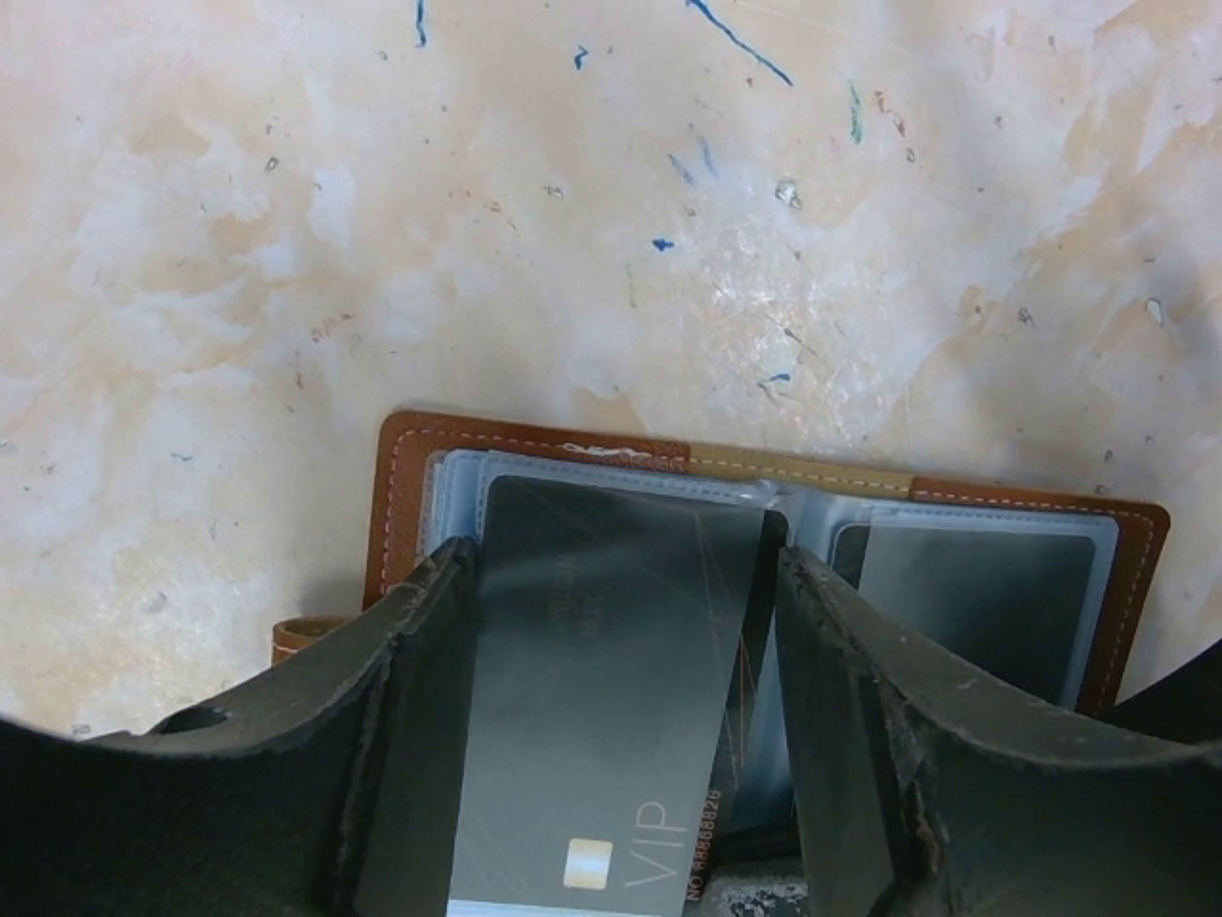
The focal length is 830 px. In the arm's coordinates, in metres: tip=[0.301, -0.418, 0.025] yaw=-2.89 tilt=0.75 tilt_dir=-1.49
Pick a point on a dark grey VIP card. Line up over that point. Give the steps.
Dark grey VIP card: pixel (627, 577)
Going straight down, the gripper lands at: (630, 563)
Gap right in the image ≈ -0.001 m
Gap up in the image ≈ -0.003 m
Image right, in the arm's axes = (cos(yaw), sin(yaw)) = (cos(-2.89), sin(-2.89)) = (-0.969, -0.249)
Image up, in the arm's axes = (-sin(yaw), cos(yaw)) = (0.249, -0.969)
Move = gap right * image right + gap up * image up = -0.001 * (-0.969, -0.249) + (-0.003) * (0.249, -0.969) = (0.000, 0.003) m
New position = tip + move = (0.301, -0.418) + (0.000, 0.003) = (0.301, -0.415) m
Distance to move = sqrt(0.000^2 + 0.003^2) = 0.003 m
Lined up before moving (within 0.02 m)? 0.003 < 0.02, so yes
